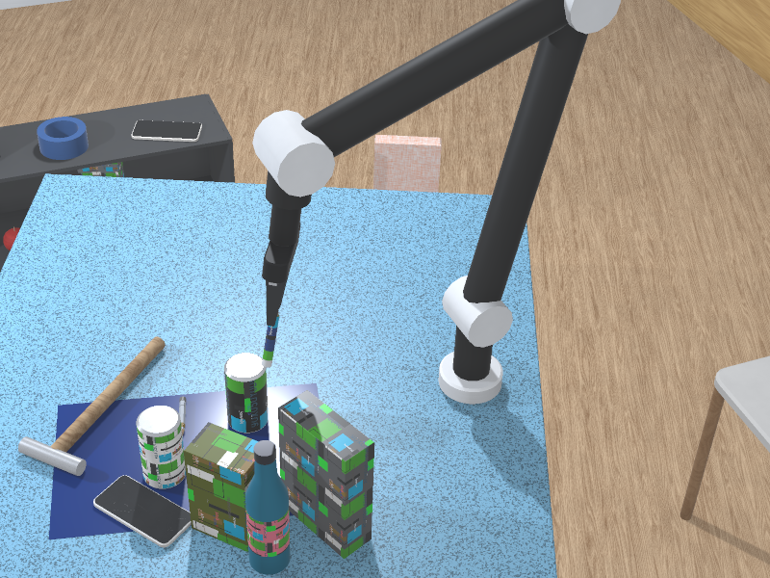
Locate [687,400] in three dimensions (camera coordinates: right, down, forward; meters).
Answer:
(0.811, 0.298, 3.310)

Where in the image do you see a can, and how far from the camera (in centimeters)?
[245, 392], 194.3 centimeters

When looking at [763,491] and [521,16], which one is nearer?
[521,16]

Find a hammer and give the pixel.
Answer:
[89,416]

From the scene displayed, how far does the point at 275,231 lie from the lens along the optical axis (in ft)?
5.600

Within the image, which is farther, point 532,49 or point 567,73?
point 532,49

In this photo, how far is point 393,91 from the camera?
1642 millimetres

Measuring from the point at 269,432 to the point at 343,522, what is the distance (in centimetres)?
29.4

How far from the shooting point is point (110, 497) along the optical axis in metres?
1.879

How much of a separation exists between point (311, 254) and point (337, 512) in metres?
0.731

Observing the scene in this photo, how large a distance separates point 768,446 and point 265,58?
2.761 m

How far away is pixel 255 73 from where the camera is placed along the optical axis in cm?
461.4

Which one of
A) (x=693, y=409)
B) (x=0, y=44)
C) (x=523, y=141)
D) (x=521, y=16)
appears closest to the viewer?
(x=521, y=16)

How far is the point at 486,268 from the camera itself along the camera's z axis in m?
1.931

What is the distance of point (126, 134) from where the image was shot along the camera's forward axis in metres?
2.908

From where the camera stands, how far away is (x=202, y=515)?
5.952 ft

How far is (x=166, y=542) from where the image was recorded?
5.953 ft

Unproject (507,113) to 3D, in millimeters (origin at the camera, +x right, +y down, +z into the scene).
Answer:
(442, -632, 4445)

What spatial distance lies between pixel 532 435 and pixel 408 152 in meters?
1.450
